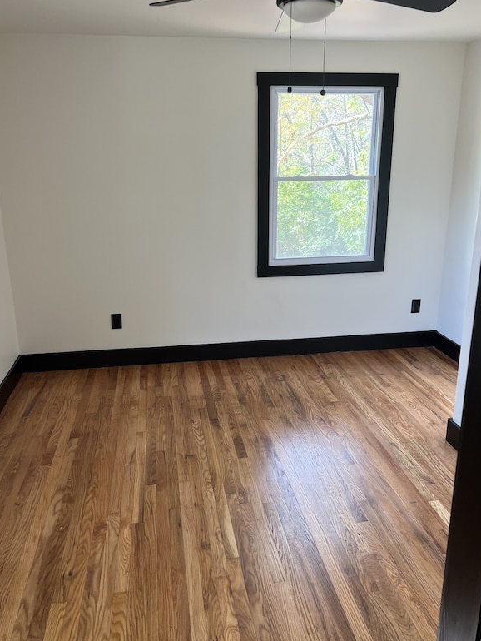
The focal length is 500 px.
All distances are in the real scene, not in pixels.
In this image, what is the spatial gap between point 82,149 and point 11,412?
5.99ft

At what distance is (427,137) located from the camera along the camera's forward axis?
382 cm

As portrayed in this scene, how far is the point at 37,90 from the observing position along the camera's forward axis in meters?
3.30

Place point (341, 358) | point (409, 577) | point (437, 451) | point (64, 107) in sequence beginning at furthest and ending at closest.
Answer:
point (341, 358)
point (64, 107)
point (437, 451)
point (409, 577)

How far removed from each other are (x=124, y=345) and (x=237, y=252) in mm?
1130

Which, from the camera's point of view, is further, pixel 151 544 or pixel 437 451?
pixel 437 451

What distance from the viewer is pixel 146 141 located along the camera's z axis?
3511mm

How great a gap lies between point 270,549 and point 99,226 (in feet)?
8.18

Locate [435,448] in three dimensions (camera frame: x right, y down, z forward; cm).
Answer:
(108, 71, 282)

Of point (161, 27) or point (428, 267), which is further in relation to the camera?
point (428, 267)

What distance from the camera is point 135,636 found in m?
1.71

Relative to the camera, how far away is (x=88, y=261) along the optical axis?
367 cm

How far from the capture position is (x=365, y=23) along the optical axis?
9.89ft

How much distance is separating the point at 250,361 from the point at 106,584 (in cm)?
229

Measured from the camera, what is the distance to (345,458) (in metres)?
2.73

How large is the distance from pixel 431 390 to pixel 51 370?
9.18 feet

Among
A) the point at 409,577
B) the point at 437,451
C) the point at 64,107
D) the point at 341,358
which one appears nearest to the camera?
the point at 409,577

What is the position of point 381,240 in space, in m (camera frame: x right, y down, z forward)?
(1.11, -0.63, 3.97)

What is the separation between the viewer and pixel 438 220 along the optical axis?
4.01 meters

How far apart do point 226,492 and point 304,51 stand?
2981 mm

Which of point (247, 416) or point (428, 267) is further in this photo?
point (428, 267)

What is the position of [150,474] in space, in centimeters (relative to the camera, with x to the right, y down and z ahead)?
(-46, 79, 260)

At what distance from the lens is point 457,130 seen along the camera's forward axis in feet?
12.5
